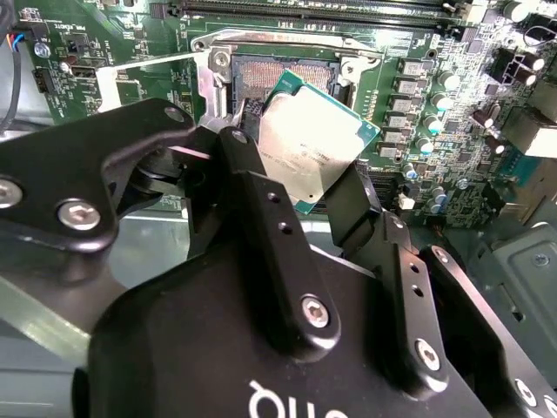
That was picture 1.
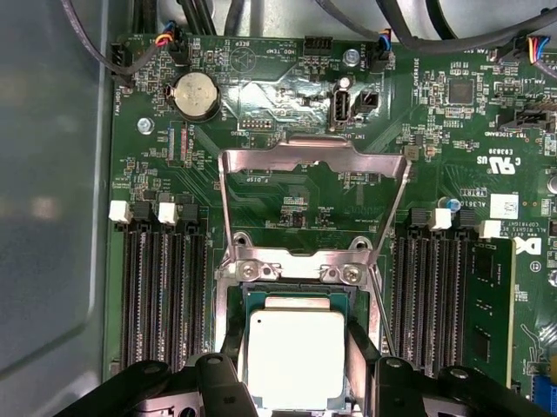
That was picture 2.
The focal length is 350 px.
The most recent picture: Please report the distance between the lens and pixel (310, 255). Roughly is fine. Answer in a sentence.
Looking through the camera, pixel (310, 255) is about 16 centimetres away.
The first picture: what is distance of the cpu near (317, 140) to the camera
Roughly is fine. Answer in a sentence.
The distance between the lens and the cpu near (317, 140) is 15 centimetres.
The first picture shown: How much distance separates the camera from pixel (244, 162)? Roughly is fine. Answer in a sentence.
Along the camera's viewing axis, pixel (244, 162) is 11 centimetres out.
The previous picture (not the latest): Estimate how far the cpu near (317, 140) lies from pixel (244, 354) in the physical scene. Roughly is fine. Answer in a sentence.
As the crow flies, pixel (244, 354) to the cpu near (317, 140) is 10 centimetres.
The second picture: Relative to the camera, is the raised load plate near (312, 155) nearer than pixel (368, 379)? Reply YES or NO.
NO
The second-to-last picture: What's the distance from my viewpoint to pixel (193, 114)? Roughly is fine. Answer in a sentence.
Pixel (193, 114) sits 21 centimetres from the camera.
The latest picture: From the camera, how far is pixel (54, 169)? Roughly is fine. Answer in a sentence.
Looking through the camera, pixel (54, 169) is about 13 centimetres away.
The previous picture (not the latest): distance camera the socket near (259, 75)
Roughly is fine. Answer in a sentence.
The distance between the lens and the socket near (259, 75) is 19 centimetres.
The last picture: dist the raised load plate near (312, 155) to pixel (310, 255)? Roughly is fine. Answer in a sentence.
A straight line from the raised load plate near (312, 155) to pixel (310, 255) would be 5 centimetres long.
